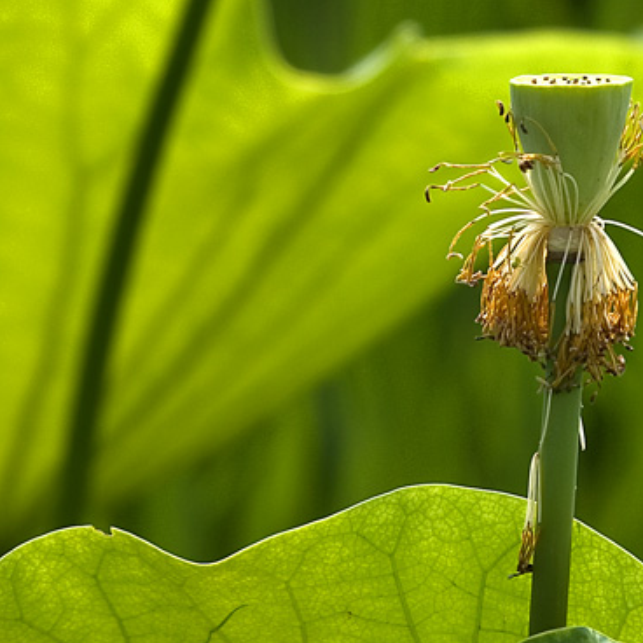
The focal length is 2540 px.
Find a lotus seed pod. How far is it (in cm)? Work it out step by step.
Position in the image: (573, 131)
Edge pixels: (561, 74), (589, 217)
Size in the image = √((589 - 561)² + (217 - 74)²) = 146 px
Actual size ≈ 3.7 cm
Depth = focal length · actual size / size in the image = 2540 · 3.7 / 146 = 64.4 cm
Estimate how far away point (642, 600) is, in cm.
72.6
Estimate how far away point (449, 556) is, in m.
0.72
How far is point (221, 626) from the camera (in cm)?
71.7
